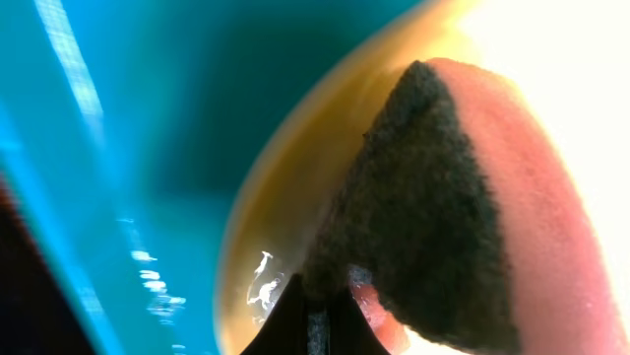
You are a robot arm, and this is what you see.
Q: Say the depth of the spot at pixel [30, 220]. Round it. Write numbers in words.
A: Four inches.
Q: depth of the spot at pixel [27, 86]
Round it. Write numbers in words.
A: Three inches.
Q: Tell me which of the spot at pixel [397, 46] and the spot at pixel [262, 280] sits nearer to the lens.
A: The spot at pixel [397, 46].
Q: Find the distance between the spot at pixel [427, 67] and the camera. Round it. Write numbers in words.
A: Three inches.
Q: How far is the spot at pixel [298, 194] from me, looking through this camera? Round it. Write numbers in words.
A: Four inches.
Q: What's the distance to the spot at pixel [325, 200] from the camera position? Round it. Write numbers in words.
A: Four inches.
